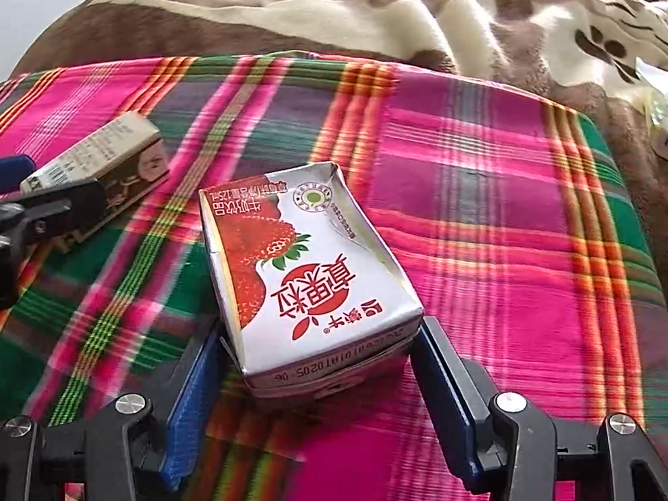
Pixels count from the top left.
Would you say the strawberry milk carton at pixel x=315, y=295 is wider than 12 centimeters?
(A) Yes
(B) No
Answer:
(B)
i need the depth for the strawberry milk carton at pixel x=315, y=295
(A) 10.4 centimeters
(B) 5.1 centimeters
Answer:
(A)
